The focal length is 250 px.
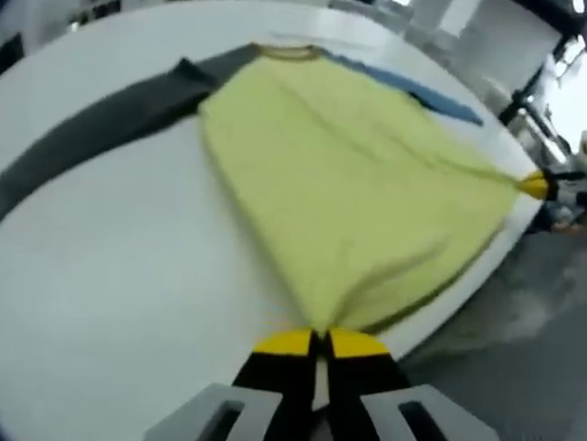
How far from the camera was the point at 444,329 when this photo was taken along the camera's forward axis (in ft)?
0.55

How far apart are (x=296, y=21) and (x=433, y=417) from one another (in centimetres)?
79.9

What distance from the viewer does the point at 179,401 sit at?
0.341 ft

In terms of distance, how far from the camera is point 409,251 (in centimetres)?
17.5

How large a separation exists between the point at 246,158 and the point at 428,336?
0.687 ft

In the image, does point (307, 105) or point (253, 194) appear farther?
point (307, 105)

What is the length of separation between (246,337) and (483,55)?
5294mm

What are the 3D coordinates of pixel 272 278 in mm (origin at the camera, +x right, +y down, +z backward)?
(-14, 38, -158)

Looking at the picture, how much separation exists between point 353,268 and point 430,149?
228mm

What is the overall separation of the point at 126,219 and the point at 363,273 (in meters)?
0.18

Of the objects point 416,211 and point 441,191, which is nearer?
point 416,211

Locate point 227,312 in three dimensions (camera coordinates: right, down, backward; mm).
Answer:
(-42, 56, -141)

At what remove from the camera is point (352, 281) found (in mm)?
145

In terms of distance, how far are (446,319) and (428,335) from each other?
0.094ft

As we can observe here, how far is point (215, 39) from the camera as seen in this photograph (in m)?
0.35

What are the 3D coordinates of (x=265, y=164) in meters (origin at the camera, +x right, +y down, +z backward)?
(-0.023, -0.046, -0.196)

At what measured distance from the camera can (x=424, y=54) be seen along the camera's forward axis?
0.75 meters

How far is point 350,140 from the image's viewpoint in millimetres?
243

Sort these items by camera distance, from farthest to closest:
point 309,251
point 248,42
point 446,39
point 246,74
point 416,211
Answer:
point 446,39, point 248,42, point 246,74, point 416,211, point 309,251

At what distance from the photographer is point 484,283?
0.669 feet

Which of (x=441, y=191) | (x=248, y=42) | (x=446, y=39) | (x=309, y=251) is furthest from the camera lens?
(x=446, y=39)

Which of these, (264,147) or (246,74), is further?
(246,74)

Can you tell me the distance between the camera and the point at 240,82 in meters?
0.27
